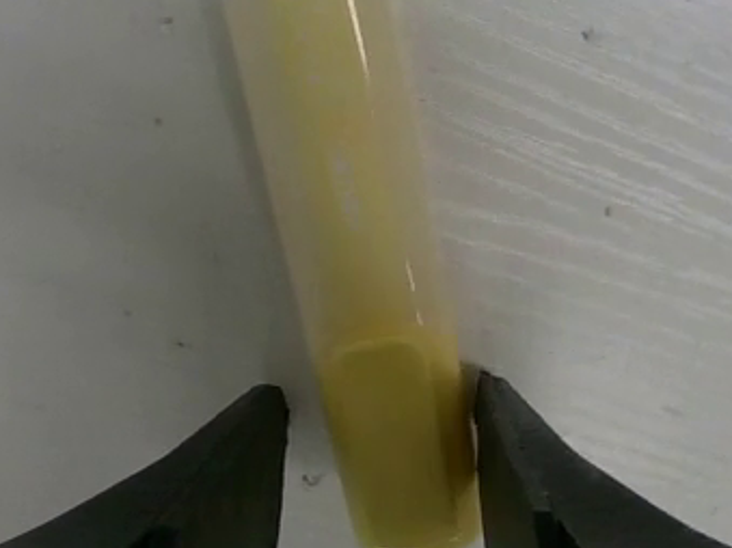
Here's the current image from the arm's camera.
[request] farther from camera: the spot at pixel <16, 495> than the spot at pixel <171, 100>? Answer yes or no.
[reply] Yes.
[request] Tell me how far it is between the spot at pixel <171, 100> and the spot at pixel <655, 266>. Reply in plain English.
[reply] A string stretched from the spot at pixel <171, 100> to the spot at pixel <655, 266> would measure 82 mm.
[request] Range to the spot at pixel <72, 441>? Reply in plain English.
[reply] From where the picture was taken, the spot at pixel <72, 441> is about 155 mm away.
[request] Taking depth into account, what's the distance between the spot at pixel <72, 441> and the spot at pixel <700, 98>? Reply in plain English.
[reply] The straight-line distance between the spot at pixel <72, 441> and the spot at pixel <700, 98> is 122 mm.
